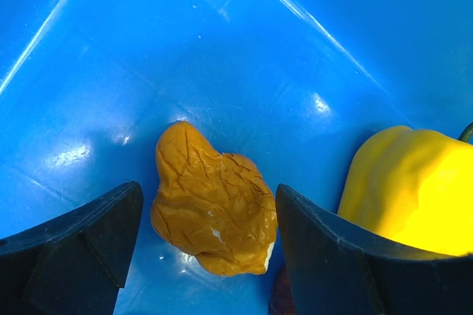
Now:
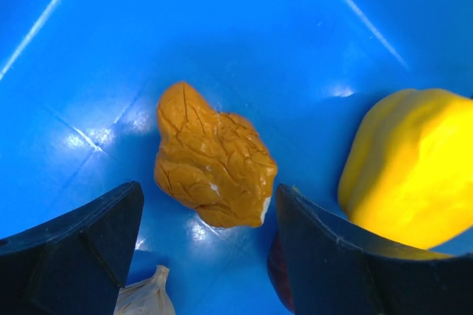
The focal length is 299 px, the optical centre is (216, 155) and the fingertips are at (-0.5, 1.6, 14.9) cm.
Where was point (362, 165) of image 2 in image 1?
[357, 208]
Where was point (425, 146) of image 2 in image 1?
[424, 193]
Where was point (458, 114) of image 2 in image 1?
[455, 160]
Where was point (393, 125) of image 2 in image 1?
[388, 168]
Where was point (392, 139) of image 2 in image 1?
[389, 184]
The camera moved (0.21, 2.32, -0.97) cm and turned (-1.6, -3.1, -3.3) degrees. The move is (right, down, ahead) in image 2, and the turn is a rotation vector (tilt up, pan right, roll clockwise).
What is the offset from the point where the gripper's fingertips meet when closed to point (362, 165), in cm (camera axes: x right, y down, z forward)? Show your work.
Same point in image 1: (357, 208)
Lens distortion: small
With the camera's turn undone = (357, 208) rotated by (1.6, 3.1, 3.3) degrees = (373, 209)
Parallax in y = 209 - 165 = 44 px
Pixels from centre = 209 - 155 = 54 px
Depth = (focal length · move down - pixels from centre · move ahead) / parallax = (299 · 2.32 - 54 · (-0.97)) / 44 = (693.68 - (-52.38)) / 44 = 746.06 / 44 = 17.0 cm
Right of the camera = (x - centre x) · depth / focal length = (362 - 216) · 17.0 / 299 = 8.3 cm
Down from the camera = (y - centre y) · depth / focal length = (165 - 155) · 17.0 / 299 = 0.6 cm
Offset = (right, down, depth) - fingertips = (8.3, 0.6, 17.0) - (-0.5, 1.6, 14.9) = (8.8, -1.0, 2.1) cm
Between the fingers? no
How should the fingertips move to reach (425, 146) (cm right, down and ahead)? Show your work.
Same point in image 1: (424, 193)
Lens distortion: small
With the camera's turn undone = (424, 193) rotated by (1.6, 3.1, 3.3) degrees = (446, 199)
Parallax in y = 199 - 146 = 53 px
Pixels from centre = 199 - 155 = 44 px
Depth = (focal length · move down - pixels from centre · move ahead) / parallax = (299 · 2.32 - 44 · (-0.97)) / 53 = (693.68 - (-42.68)) / 53 = 736.36 / 53 = 13.9 cm
Right of the camera ≈ 9.9 cm
Down from the camera ≈ -0.4 cm
Offset = (right, down, depth) - fingertips = (9.9, -0.4, 13.9) - (-0.5, 1.6, 14.9) = (10.4, -2.0, -1.0) cm
Between the fingers? no
